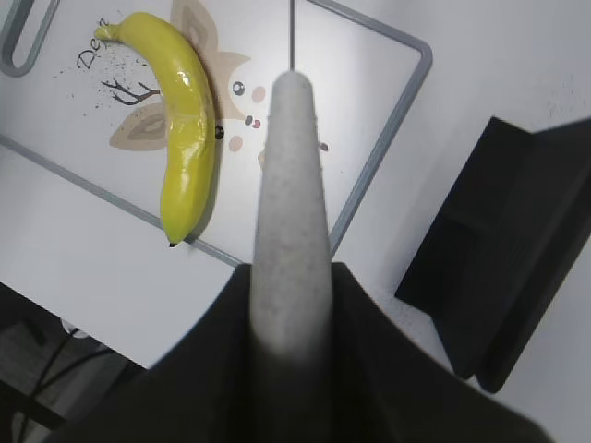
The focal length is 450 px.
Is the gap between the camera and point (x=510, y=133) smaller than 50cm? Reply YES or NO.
YES
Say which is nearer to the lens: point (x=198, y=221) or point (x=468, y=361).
Point (x=468, y=361)
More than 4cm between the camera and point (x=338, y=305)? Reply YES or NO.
YES
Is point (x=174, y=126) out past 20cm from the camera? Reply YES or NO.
YES
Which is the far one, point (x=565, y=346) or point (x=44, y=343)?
Point (x=44, y=343)
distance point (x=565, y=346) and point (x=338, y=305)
About 32.1cm
